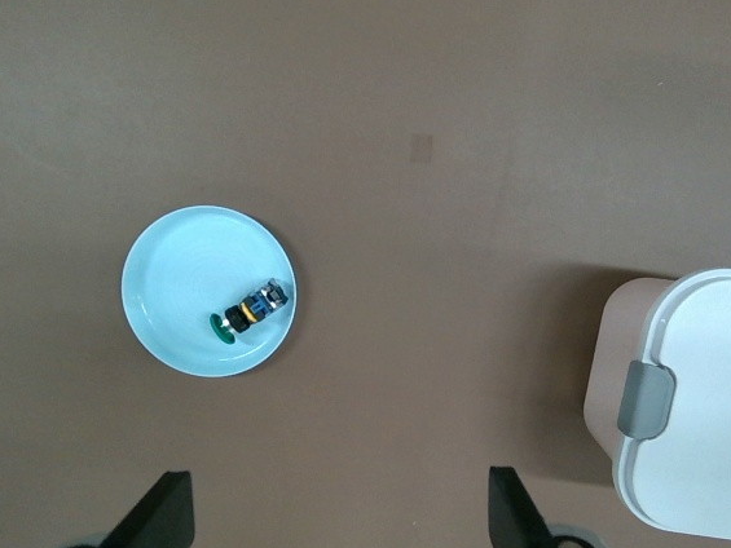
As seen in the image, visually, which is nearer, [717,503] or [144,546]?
[144,546]

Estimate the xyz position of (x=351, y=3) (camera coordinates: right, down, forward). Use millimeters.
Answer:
(-14, -275, 514)

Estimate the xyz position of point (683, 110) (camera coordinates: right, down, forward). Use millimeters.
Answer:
(339, -174, 528)

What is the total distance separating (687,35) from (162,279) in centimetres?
61.2

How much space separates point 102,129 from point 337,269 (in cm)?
28.4

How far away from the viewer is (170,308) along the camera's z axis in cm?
55.0

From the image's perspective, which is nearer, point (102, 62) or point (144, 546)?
point (144, 546)

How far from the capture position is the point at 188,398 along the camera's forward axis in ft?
1.855

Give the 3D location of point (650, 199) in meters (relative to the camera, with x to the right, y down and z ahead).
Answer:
(0.310, -0.081, 0.539)

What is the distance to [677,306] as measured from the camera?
0.394 metres

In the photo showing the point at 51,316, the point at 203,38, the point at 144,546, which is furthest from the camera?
the point at 51,316

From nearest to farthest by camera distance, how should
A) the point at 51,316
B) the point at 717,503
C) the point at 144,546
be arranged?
the point at 144,546
the point at 717,503
the point at 51,316

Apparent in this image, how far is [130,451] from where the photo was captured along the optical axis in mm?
573

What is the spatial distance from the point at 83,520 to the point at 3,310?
26.0 cm

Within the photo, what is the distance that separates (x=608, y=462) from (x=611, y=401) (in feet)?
0.516

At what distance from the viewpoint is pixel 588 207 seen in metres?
0.540

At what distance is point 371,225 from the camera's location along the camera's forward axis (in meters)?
0.542

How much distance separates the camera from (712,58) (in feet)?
1.710

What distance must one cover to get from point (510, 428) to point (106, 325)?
470 mm

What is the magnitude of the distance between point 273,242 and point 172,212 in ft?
0.350

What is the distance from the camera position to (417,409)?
568 mm

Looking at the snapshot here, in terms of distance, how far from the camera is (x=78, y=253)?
1.786 ft

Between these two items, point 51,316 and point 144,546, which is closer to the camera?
point 144,546
